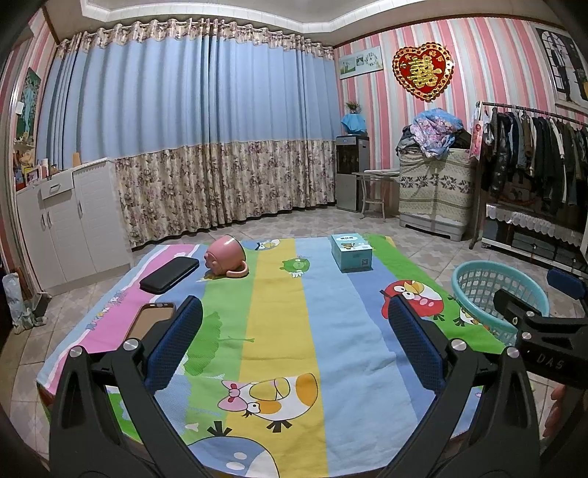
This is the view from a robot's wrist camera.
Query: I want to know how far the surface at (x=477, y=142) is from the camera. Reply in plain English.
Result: About 4.4 feet from the camera.
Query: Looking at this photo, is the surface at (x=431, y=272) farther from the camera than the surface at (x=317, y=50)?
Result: no
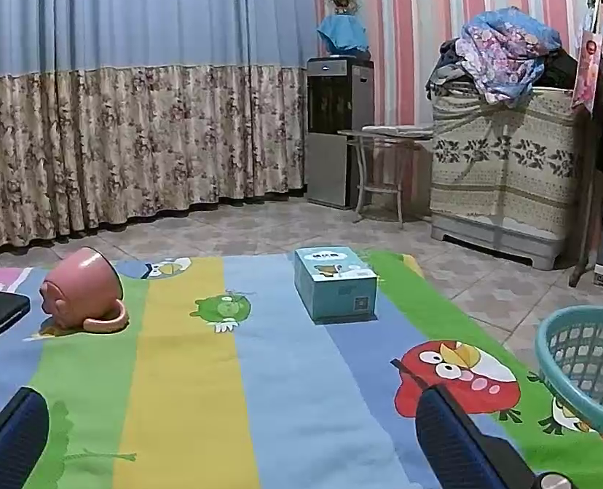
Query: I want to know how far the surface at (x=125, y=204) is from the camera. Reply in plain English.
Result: About 8.3 feet from the camera.
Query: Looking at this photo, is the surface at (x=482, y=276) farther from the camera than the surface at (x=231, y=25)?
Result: no
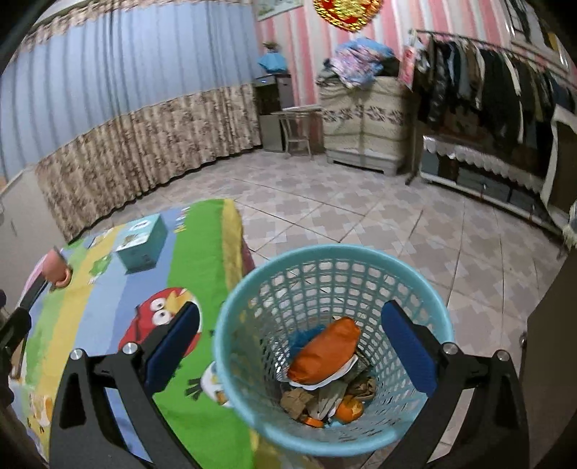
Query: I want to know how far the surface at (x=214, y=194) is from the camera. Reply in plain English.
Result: About 5.9 feet from the camera.
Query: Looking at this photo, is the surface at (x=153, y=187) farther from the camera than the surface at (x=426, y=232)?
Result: yes
